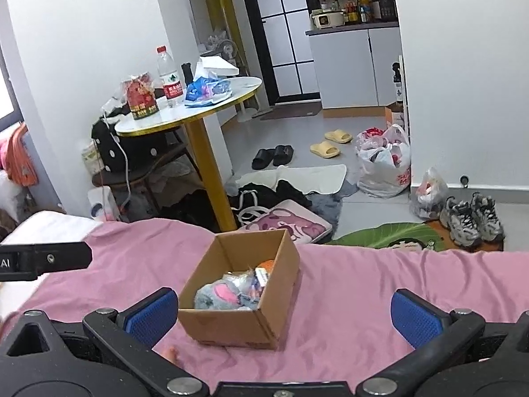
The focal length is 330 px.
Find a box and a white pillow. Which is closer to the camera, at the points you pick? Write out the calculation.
Box: pixel (240, 324), depth ≈ 43.6 cm
White pillow: pixel (47, 231), depth ≈ 99.1 cm
Compare the depths: 43.6 < 99.1
Closer: box
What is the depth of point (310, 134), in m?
2.363
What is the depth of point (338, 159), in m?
1.907
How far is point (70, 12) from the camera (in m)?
1.175
